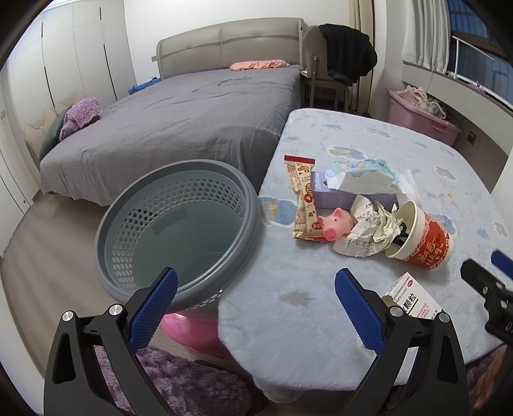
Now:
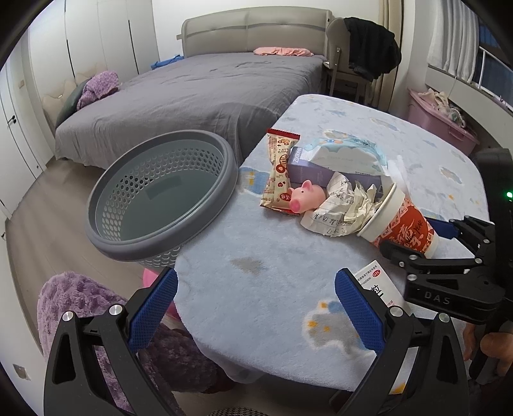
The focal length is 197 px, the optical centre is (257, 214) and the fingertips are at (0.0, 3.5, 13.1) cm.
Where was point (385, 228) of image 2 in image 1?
[414, 248]
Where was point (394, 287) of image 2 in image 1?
[427, 293]
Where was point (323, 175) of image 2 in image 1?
[345, 199]
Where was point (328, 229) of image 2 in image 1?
[360, 251]
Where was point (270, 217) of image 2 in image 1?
[304, 246]
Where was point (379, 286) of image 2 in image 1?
[414, 294]
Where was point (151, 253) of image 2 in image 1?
[192, 303]
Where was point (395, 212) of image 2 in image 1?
[421, 233]
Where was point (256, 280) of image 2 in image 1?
[308, 310]
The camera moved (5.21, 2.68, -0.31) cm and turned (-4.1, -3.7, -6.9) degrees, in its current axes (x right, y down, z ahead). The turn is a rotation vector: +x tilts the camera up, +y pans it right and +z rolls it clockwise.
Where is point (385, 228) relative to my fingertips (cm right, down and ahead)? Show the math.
Same point in image 1: (414, 248)
Lens distortion: too large to triangulate
Depth ≈ 15.5 cm
Right of the camera ≈ 11.9 cm
Down from the camera ≈ 1.3 cm
From the fingertips = (right, down, depth) − fingertips = (11.9, 1.3, 15.5) − (0.0, 3.5, 13.1) = (11.9, -2.2, 2.4) cm
If I closed now, would that point be between the fingertips? no
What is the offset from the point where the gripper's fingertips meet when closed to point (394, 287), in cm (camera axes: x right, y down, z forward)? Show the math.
Same point in image 1: (427, 293)
Lens distortion: too large to triangulate
Depth ≈ 13.7 cm
Right of the camera ≈ 12.4 cm
Down from the camera ≈ 6.6 cm
From the fingertips = (right, down, depth) − fingertips = (12.4, 6.6, 13.7) − (0.0, 3.5, 13.1) = (12.4, 3.1, 0.6) cm
If I closed now, would that point be between the fingertips? no
